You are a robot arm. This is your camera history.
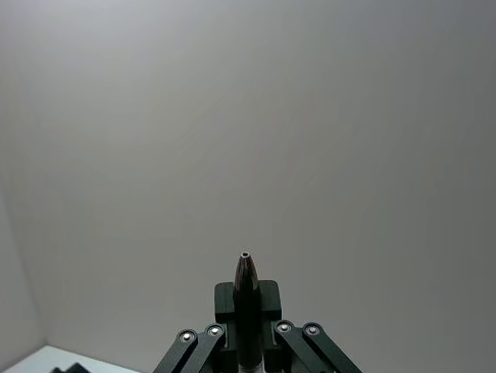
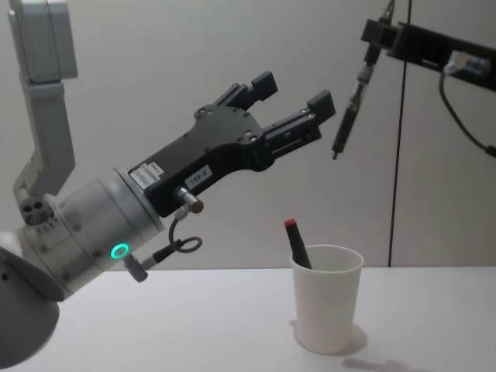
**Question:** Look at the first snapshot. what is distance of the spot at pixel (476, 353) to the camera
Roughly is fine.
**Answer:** 47 cm.

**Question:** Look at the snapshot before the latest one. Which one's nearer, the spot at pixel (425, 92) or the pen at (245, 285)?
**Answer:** The pen at (245, 285).

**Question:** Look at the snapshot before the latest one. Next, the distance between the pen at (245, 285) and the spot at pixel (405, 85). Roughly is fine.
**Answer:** 34 cm.

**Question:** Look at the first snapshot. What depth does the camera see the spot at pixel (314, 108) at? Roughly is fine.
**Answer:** 48 cm.

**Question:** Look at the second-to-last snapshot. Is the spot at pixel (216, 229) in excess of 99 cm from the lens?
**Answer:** No.

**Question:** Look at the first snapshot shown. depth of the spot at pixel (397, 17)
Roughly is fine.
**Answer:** 41 cm.

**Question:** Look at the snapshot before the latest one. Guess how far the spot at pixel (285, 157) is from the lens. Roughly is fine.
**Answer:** 52 cm.

